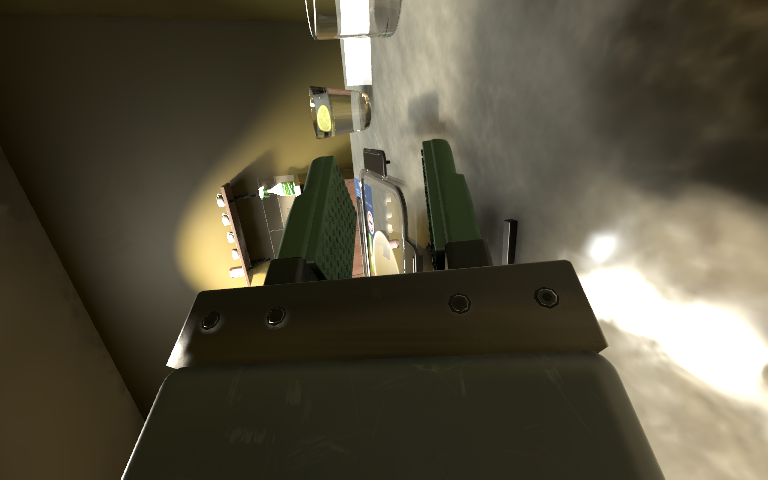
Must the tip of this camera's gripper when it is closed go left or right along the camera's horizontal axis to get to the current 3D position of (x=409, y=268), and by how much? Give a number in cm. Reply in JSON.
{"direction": "right", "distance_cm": 2.0}

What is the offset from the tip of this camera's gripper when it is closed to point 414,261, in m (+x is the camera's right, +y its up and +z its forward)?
(0.023, -0.042, 0.087)

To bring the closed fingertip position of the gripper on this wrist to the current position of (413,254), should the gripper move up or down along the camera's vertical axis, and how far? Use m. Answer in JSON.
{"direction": "down", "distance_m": 0.037}

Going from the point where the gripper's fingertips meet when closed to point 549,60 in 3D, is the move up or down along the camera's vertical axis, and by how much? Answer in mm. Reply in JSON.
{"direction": "up", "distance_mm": 68}

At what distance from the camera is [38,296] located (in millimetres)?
1832

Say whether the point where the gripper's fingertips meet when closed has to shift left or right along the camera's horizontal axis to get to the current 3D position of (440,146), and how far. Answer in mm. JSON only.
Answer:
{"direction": "right", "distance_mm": 20}

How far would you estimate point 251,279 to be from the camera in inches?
92.84

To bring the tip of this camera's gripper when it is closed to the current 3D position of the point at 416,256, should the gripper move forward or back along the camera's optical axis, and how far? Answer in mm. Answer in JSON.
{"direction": "forward", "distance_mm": 84}

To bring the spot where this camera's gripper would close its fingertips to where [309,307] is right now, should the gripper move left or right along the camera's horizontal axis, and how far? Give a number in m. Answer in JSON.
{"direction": "left", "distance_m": 0.018}

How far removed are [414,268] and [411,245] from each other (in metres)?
0.018

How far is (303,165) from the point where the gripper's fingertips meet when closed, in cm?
235.1

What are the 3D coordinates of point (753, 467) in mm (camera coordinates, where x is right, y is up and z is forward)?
(129, -80, 100)

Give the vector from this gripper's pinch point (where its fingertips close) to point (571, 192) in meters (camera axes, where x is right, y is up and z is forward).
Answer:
(0.098, -0.001, 0.020)

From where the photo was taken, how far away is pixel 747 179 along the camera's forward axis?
90 mm

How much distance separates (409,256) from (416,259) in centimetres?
1.3

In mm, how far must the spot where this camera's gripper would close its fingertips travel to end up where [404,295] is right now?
74

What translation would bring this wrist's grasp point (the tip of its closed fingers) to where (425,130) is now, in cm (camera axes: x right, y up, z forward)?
(4.3, 8.8, 16.8)

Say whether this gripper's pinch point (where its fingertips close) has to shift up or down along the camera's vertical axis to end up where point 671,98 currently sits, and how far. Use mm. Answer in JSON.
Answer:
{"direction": "up", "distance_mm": 26}

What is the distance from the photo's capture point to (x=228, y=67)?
6.440 ft

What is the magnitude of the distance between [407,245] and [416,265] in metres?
0.019
